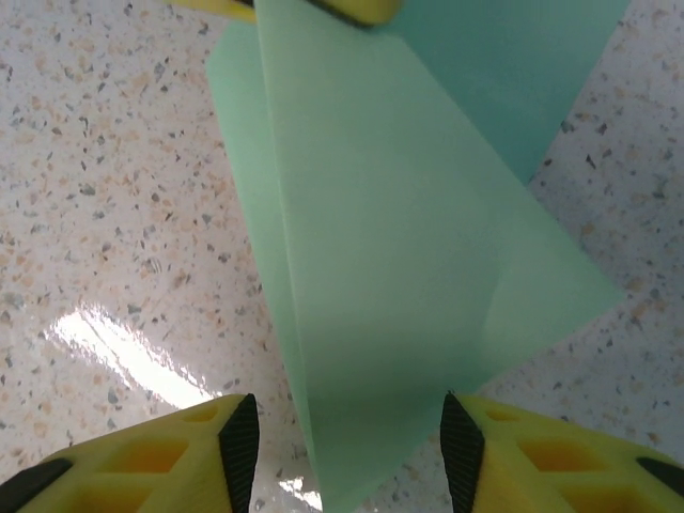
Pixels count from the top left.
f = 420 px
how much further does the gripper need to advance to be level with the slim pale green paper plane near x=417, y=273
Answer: I'd say 35 mm.
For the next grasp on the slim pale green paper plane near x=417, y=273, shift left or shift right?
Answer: Easy: right.
